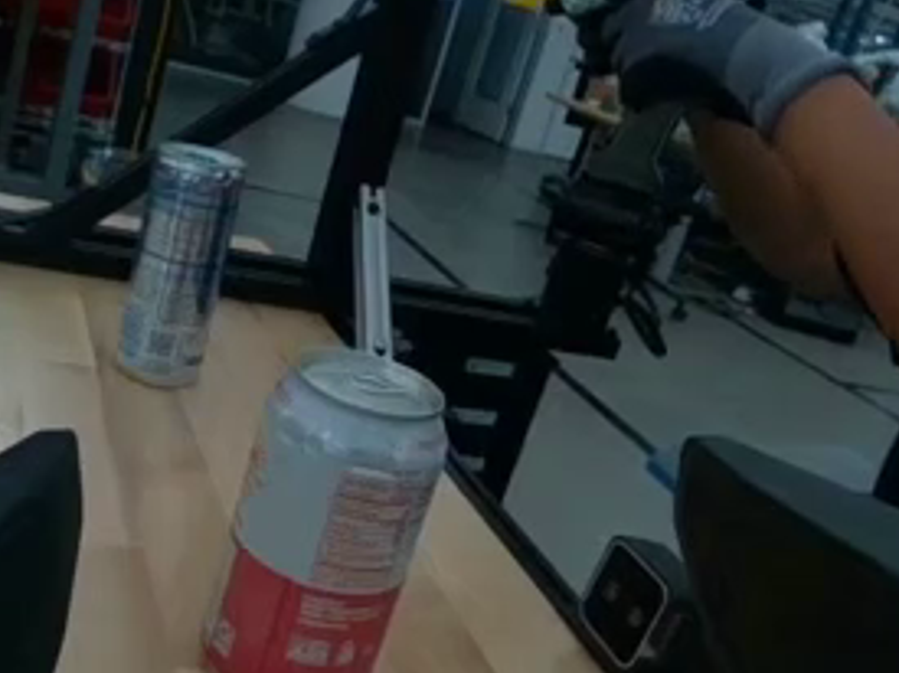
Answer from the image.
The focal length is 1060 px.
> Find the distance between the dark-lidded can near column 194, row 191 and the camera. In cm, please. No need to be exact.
60 centimetres
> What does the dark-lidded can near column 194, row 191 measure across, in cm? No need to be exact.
5 centimetres
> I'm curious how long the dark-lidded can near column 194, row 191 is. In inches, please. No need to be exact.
6 inches
